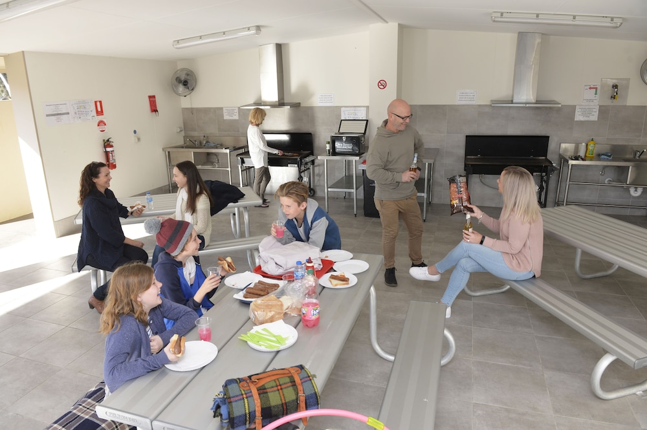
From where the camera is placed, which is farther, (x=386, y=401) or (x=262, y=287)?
(x=262, y=287)

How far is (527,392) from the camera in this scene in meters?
2.87

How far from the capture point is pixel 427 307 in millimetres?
2912

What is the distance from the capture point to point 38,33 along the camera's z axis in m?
4.77

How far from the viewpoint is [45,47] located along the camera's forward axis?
556 cm

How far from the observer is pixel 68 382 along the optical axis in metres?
3.08

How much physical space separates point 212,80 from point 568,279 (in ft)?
21.1

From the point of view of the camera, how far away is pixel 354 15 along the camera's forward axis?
18.5 ft

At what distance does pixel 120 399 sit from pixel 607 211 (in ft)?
22.7

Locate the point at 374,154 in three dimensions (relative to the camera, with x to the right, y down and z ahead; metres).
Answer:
(0.45, -0.54, 4.20)

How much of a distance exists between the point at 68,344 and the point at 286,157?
4.48 meters

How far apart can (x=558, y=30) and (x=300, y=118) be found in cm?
390

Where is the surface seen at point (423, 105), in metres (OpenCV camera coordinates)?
(1.49, -1.64, 7.02)

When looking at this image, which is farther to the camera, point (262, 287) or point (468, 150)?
point (468, 150)

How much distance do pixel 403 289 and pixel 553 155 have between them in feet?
12.6

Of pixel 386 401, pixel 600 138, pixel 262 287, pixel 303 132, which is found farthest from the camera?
pixel 303 132

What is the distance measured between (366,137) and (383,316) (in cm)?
396

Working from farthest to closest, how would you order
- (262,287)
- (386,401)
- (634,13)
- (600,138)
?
(600,138) → (634,13) → (262,287) → (386,401)

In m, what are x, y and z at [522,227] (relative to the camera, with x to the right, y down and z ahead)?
(1.38, 0.09, 3.26)

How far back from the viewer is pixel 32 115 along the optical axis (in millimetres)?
5777

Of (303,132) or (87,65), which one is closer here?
(87,65)

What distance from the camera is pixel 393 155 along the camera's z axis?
4.21m

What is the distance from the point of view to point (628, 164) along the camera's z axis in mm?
5973
